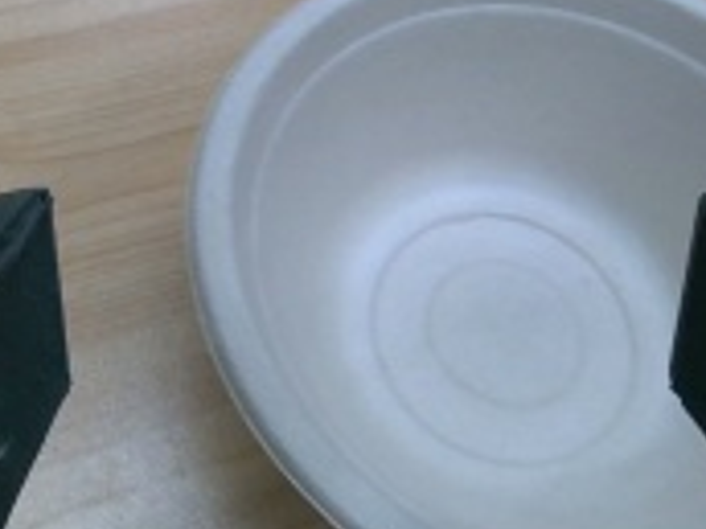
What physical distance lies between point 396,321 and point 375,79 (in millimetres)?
49

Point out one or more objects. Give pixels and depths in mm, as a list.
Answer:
- round white foam bowl [535,305]: 193 mm

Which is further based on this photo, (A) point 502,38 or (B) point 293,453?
(A) point 502,38

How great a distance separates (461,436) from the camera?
6.92 inches

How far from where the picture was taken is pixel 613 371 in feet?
0.618

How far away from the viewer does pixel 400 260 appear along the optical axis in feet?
0.628

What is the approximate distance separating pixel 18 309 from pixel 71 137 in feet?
0.358

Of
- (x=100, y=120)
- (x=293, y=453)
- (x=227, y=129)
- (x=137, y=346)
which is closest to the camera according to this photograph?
(x=293, y=453)

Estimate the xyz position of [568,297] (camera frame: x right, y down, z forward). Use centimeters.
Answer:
(4.6, 0.7, 19.5)

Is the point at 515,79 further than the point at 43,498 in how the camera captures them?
Yes

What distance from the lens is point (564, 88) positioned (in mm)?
194

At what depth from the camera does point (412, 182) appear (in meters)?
0.197

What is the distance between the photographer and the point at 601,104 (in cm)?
19.5

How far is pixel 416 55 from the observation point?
182 mm

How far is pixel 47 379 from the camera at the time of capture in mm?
101

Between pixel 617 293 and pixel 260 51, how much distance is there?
0.095m

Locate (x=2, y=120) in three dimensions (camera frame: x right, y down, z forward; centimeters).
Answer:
(-7.7, -3.2, 19.2)

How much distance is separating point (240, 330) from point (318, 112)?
0.055 meters
